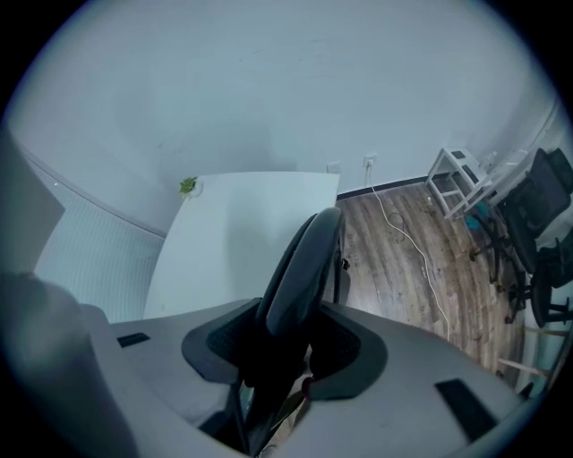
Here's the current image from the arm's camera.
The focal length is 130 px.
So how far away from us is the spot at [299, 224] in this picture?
30.9 cm
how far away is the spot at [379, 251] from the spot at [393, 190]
62.7 cm
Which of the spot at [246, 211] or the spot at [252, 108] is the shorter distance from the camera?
the spot at [246, 211]
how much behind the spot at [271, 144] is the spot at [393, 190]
39.3 cm
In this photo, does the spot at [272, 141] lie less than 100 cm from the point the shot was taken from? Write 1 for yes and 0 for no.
1
